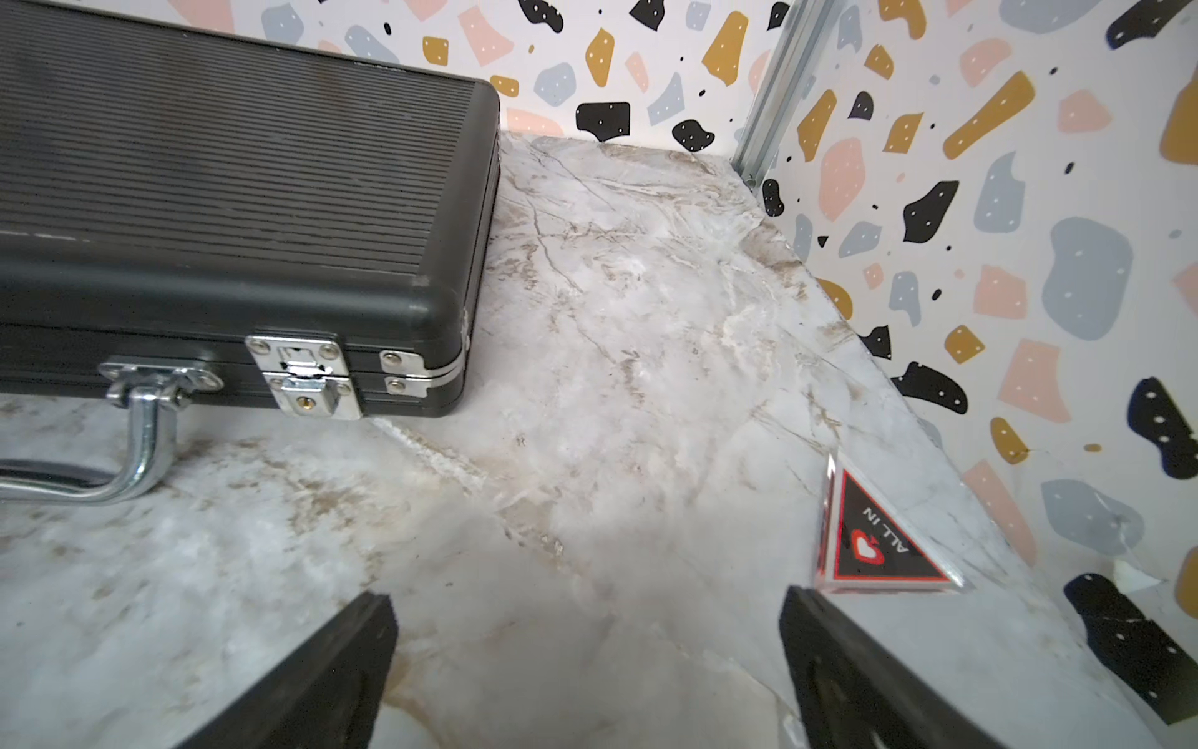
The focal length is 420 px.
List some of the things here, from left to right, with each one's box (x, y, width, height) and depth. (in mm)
- black briefcase: [0, 0, 499, 419], 143 mm
- black triangular all-in button: [832, 471, 118, 111], 181 mm

